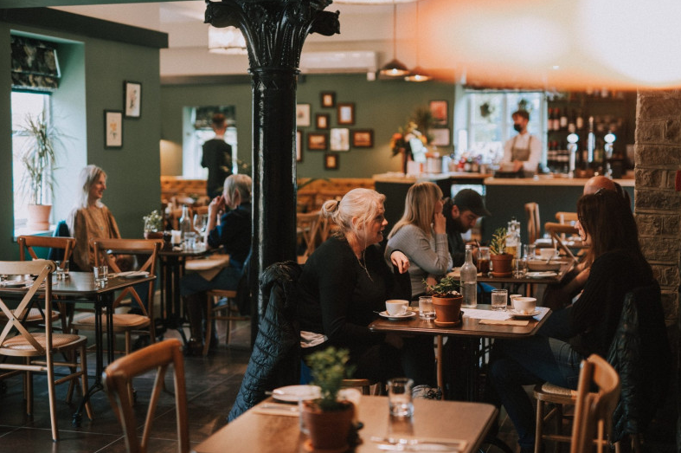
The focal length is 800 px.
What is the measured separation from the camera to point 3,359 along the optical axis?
17.7 feet

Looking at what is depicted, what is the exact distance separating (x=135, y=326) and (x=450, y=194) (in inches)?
242

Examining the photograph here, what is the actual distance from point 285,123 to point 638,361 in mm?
2122

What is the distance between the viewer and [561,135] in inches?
538

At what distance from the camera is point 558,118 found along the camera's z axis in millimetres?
13513

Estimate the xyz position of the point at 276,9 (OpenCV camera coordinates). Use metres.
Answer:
(-0.33, -1.13, 4.17)

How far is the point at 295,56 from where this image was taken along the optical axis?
4230 millimetres

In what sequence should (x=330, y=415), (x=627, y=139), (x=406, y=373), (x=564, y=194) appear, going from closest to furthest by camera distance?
(x=330, y=415) < (x=406, y=373) < (x=564, y=194) < (x=627, y=139)

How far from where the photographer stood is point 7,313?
4.27m

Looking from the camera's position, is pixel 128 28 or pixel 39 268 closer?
pixel 39 268

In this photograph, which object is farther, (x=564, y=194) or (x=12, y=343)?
(x=564, y=194)

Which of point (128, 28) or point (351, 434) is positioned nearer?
point (351, 434)

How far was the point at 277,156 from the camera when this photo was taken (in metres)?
4.27

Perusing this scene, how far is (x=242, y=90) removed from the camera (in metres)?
14.7

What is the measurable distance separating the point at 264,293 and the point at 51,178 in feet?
16.2

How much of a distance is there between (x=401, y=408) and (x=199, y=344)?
4.15 m

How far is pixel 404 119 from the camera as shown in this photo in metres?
14.1

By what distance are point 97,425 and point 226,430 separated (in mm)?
2616

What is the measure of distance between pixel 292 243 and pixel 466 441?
244 cm

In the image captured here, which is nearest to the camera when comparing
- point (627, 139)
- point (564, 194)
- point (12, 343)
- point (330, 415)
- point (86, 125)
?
point (330, 415)

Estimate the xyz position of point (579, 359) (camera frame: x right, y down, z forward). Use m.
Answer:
(1.03, 0.57, 3.45)

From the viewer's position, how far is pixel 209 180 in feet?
31.1

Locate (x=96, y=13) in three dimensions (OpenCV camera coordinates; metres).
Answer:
(-2.35, -2.05, 7.75)
